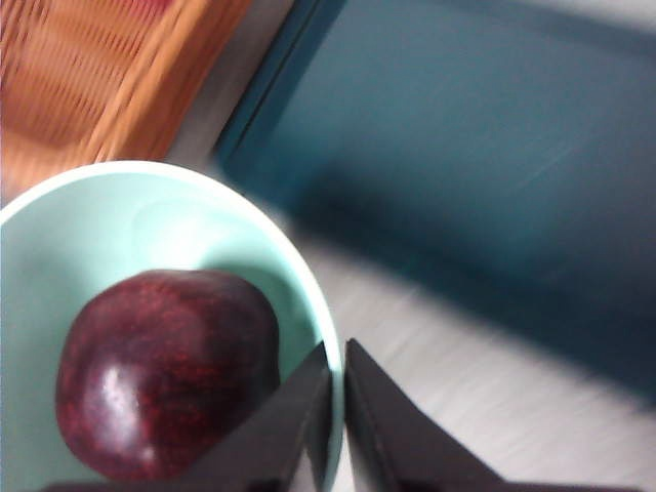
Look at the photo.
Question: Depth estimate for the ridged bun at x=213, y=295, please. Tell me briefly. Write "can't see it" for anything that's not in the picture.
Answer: can't see it

Question: At what distance from the camera does the surface at x=540, y=428 appear? Tell me briefly.
Answer: Around 0.196 meters.

Question: Range to the surface at x=269, y=191? Tell me briefly.
Answer: Around 0.248 meters.

